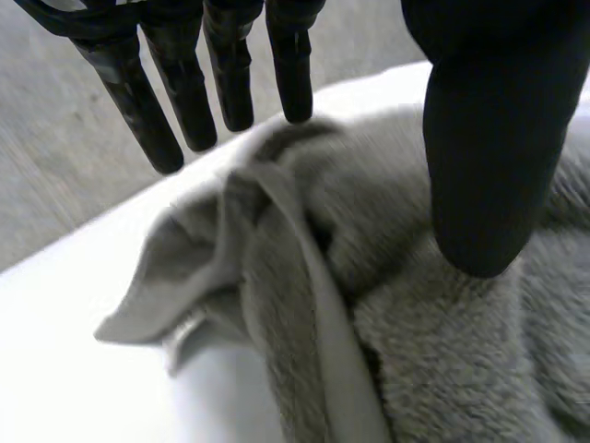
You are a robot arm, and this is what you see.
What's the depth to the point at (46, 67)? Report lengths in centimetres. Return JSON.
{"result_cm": 53.6}
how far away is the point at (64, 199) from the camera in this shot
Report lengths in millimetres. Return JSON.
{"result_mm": 576}
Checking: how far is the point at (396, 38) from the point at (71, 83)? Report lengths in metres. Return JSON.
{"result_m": 0.873}
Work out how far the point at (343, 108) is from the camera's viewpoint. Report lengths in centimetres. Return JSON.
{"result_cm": 61.9}
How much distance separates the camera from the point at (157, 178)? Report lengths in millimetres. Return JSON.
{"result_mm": 665}
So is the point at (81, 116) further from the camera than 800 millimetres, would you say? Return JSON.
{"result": false}
